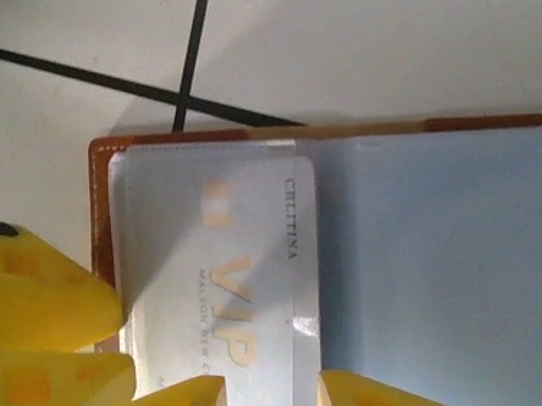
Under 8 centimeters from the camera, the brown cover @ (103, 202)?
No
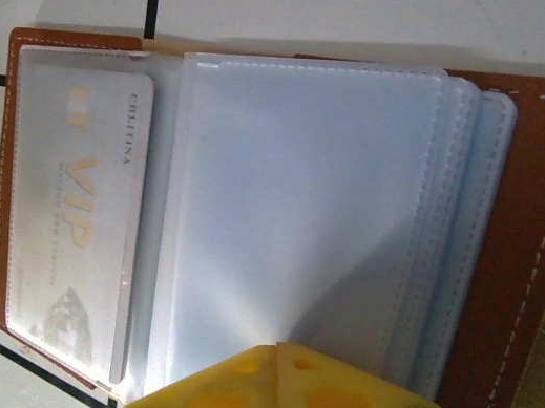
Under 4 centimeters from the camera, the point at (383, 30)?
No
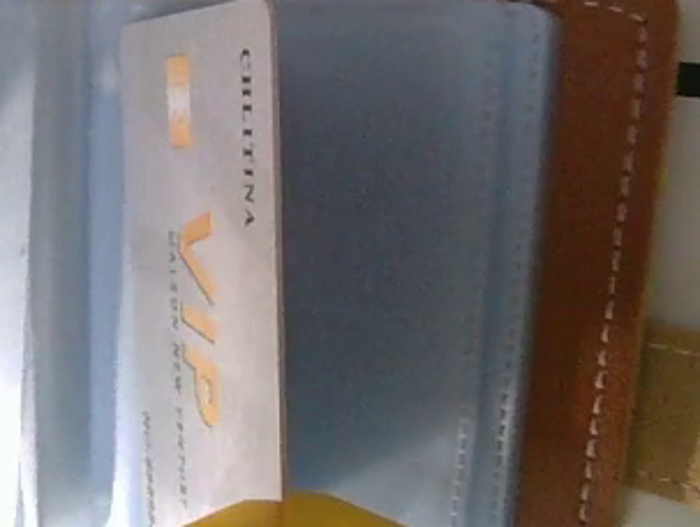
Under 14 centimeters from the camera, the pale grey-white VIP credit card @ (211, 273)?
Yes
